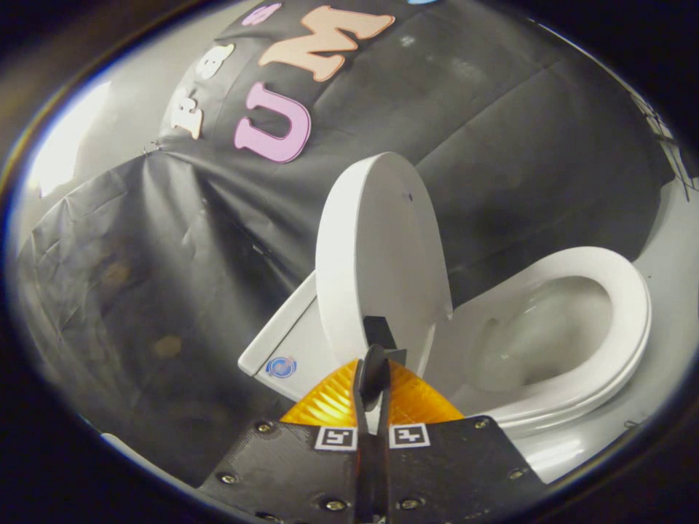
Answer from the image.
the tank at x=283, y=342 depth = 0.428 m
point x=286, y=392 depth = 0.371 m
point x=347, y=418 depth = 0.080 m
